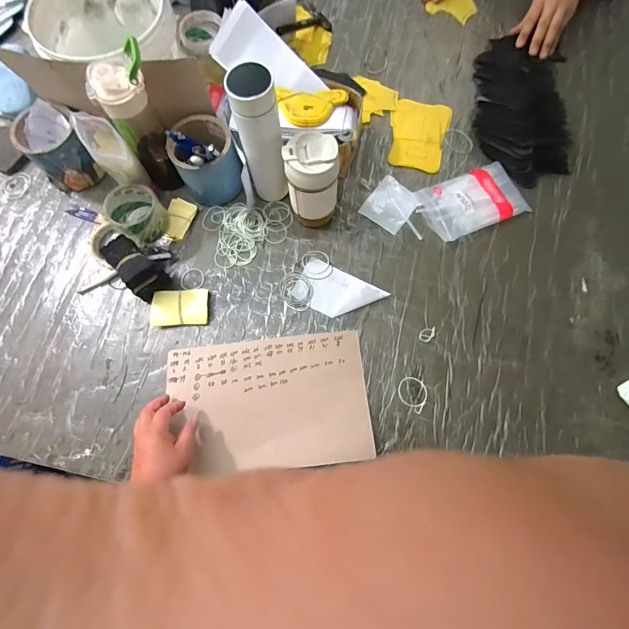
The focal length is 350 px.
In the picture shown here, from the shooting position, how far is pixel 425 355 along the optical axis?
0.568 m

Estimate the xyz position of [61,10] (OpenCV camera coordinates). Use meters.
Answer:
(-0.411, -0.494, 0.564)

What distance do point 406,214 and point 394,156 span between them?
0.408 feet

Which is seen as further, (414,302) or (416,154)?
(416,154)

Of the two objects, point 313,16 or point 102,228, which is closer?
point 102,228

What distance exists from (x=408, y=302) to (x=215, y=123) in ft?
1.460

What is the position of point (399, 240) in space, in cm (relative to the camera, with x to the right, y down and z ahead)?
(15.4, -13.3, 62.8)

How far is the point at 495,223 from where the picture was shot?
618 millimetres

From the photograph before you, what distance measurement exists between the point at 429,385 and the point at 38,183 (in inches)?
31.94

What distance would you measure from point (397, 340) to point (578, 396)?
285 millimetres

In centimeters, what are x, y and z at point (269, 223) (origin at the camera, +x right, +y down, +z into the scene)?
(-8.3, -16.7, 64.0)

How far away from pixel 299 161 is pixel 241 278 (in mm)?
224

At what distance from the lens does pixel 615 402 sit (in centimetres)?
53.1

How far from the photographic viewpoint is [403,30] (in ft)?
2.459

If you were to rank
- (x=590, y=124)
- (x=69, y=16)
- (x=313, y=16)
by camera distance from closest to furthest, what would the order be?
(x=69, y=16)
(x=590, y=124)
(x=313, y=16)

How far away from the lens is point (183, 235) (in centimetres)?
63.3

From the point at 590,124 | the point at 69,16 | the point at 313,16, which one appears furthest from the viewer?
the point at 313,16

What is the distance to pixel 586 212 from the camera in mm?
624

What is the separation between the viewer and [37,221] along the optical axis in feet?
2.153

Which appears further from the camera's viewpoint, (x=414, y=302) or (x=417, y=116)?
(x=417, y=116)

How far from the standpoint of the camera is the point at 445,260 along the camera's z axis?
614mm

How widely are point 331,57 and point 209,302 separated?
584 millimetres

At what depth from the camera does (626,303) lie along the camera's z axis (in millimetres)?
579
